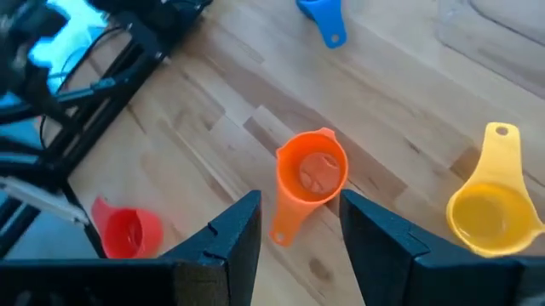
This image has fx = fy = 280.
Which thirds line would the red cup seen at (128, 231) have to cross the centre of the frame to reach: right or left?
Right
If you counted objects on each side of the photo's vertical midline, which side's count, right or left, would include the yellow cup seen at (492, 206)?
Right
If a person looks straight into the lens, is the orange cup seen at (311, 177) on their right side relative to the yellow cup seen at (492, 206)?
Yes
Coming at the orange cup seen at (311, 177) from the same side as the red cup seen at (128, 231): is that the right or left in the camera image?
Left
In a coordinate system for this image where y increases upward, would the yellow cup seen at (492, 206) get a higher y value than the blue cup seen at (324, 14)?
No
